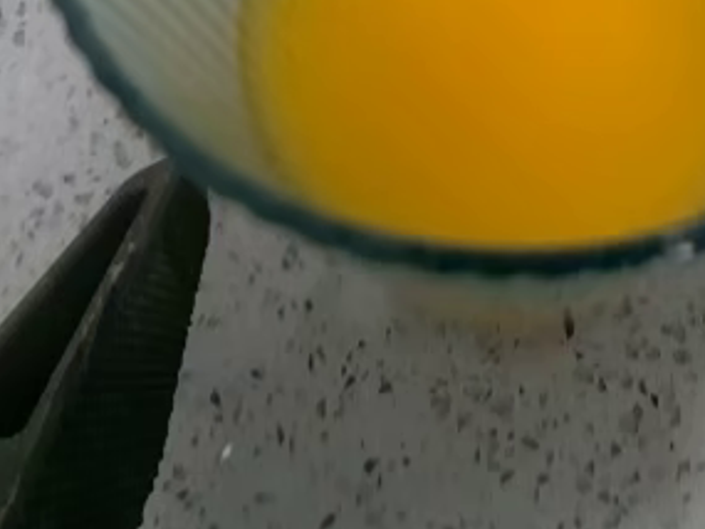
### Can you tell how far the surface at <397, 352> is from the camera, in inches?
Approximately 6 inches.

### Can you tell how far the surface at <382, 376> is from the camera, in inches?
Approximately 6 inches.

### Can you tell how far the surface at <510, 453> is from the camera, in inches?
Approximately 6 inches.

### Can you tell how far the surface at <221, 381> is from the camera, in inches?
Approximately 7 inches.

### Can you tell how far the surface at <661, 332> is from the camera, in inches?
Approximately 6 inches.

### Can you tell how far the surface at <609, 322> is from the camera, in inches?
Approximately 6 inches.

